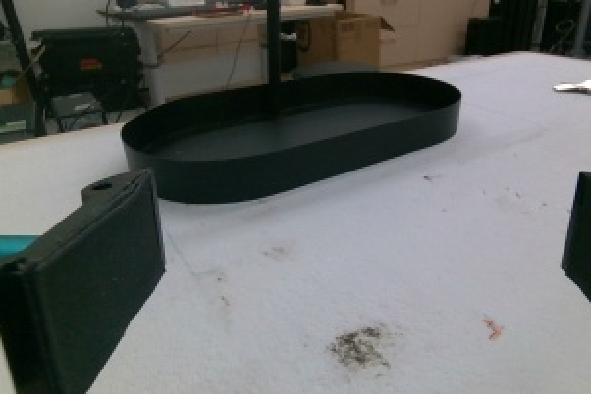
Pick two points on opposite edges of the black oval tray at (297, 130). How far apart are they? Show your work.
Actual size ≈ 25.3 cm
Opposite edges: (128, 162), (458, 109)
Apparent size = √((458 - 128)² + (162 - 109)²) = 334 px
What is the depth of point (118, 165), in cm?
32.9
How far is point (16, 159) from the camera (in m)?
0.341
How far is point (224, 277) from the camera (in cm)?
20.5
